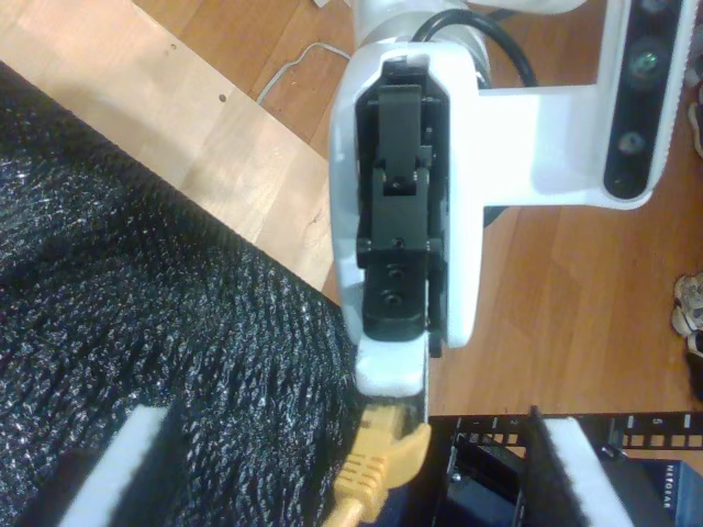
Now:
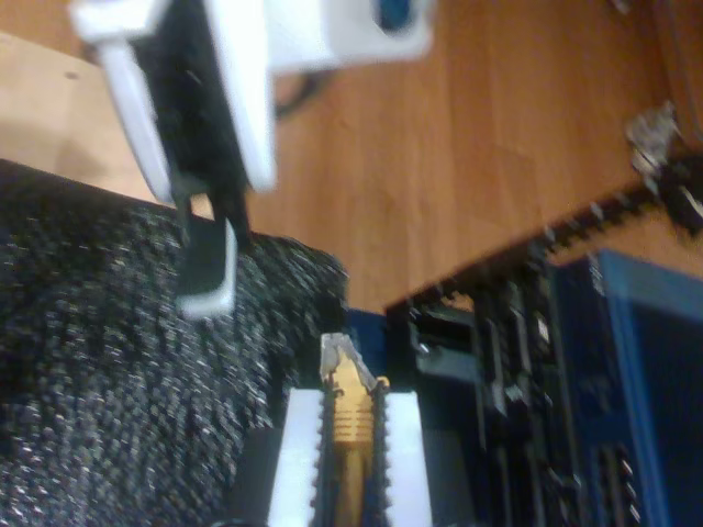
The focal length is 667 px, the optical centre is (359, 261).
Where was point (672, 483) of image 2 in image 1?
out of view
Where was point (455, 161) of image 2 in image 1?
[508, 262]
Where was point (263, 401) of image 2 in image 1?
[300, 485]
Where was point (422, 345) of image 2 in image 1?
[459, 471]
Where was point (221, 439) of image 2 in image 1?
[250, 511]
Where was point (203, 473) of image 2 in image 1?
out of view
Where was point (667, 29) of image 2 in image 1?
out of view
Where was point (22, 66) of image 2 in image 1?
[187, 78]
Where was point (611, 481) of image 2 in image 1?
out of view
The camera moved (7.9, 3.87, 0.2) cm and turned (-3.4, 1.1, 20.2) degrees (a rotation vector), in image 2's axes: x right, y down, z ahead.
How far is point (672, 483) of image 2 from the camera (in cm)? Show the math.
Match in image 1: out of view, so can't triangulate
Depth ~ 43.4 cm
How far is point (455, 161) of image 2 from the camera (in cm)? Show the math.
Match in image 1: (508, 262)
Lens distortion: small
With the camera's turn undone = (508, 262) rotated by (3.4, -1.1, -20.2) degrees = (480, 174)
Shift in x = 480 - 455 = 25 px
Pixels from centre = 480 - 359 = 121 px
Depth = (focal length * move right - pixels from centre * move ahead) / shift = (667 * 7.9 - 121 * 0.2) / 25 = (5269.3 - 24.2) / 25 = 5245.1 / 25 = 209.8 cm
